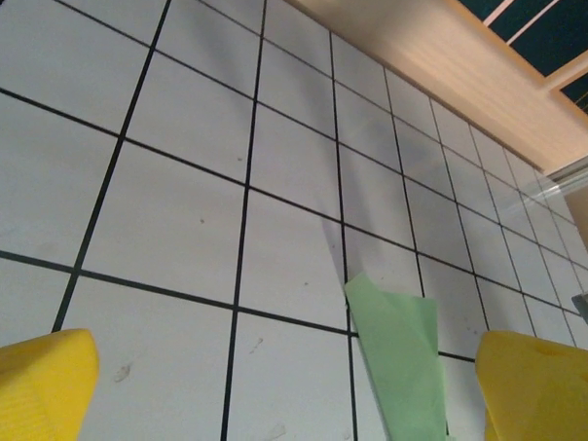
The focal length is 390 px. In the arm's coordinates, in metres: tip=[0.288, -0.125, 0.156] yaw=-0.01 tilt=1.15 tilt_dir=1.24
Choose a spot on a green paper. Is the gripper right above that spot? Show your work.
Green paper: at (395, 323)
Spot straight below the gripper: (121, 407)
Error right in the picture ≈ 0.214 m
Error up in the picture ≈ 0.079 m
Picture right, in the arm's axes = (cos(yaw), sin(yaw)) = (cos(-0.01), sin(-0.01)) = (1.000, -0.010)
Picture up, in the arm's axes = (-sin(yaw), cos(yaw)) = (0.010, 1.000)
Move = error right * picture right + error up * picture up = 0.214 * (1.000, -0.010) + 0.079 * (0.010, 1.000) = (0.215, 0.077) m
Target = tip + move = (0.288, -0.125) + (0.215, 0.077) = (0.503, -0.048) m
Length of the move = sqrt(0.215^2 + 0.077^2) = 0.228 m
Lined up (within 0.02 m)? 0.228 >= 0.02, so no
